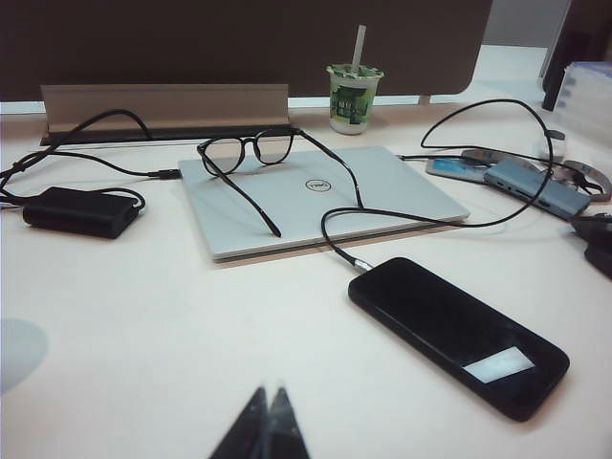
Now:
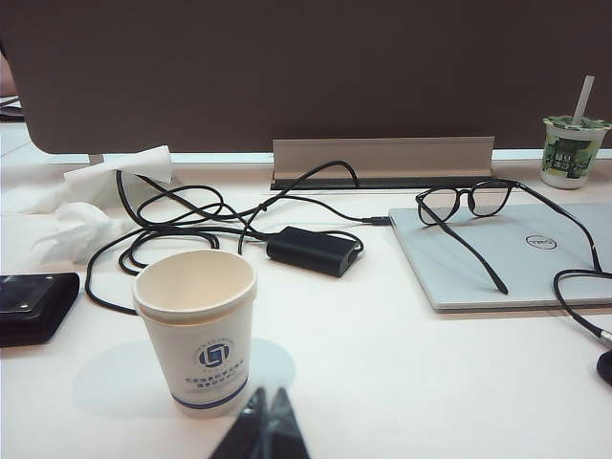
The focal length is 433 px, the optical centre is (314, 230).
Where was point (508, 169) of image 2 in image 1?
[303, 117]
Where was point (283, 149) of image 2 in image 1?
[55, 97]
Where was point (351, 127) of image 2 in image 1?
[137, 71]
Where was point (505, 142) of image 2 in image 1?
[298, 89]
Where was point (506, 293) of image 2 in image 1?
[279, 235]
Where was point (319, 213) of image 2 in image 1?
[97, 170]
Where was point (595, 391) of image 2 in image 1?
[347, 314]
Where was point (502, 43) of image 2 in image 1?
out of view
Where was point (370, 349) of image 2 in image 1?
[140, 310]
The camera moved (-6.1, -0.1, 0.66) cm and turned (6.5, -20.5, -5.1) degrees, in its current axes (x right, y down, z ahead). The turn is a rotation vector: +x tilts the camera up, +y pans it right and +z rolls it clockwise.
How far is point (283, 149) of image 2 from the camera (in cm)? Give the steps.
In image 1: (55, 97)
Lens distortion: small
Corrected for the turn = (55, 97) rotated by (-6.5, 20.5, 5.1) degrees = (247, 150)
Parallax in x = 247 - 283 = -36 px
Pixels from centre = 247 - 314 = -67 px
Depth = (focal length × move right - pixels from centre × move ahead) / parallax = (433 × (-6.1) - (-67) × 0.66) / (-36) = (-2641.3 - (-44.22)) / (-36) = -2597.08 / (-36) = 72.1 cm
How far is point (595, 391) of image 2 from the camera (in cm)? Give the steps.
In image 1: (347, 314)
Lens distortion: small
Corrected for the turn = (347, 314) rotated by (-6.5, 20.5, 5.1) degrees = (507, 388)
Parallax in x = 507 - 595 = -88 px
Pixels from centre = 507 - 314 = 193 px
Depth = (focal length × move right - pixels from centre × move ahead) / parallax = (433 × (-6.1) - 193 × 0.66) / (-88) = (-2641.3 - 127.38) / (-88) = -2768.68 / (-88) = 31.5 cm
